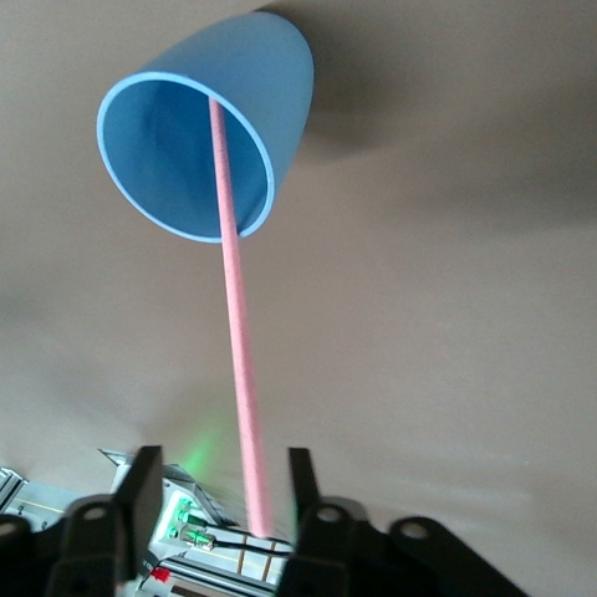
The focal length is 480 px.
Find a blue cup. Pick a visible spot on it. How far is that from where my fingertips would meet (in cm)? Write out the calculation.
Where the fingertips would meet: pixel (227, 475), depth ~ 16.4 cm
Blue cup: pixel (249, 61), depth ~ 18.7 cm
Ahead = object depth - fingertip depth = 18.7 - 16.4 = 2.3 cm
Right of the fingertips ~ 0.7 cm
Down from the fingertips ~ -15.3 cm
Distance = sqrt(ahead**2 + right**2 + down**2) = sqrt(2.3**2 + 0.7**2 + (-15.3)**2) = 15.5 cm
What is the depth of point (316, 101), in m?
0.27
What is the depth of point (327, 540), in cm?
10.6
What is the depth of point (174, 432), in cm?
67.4
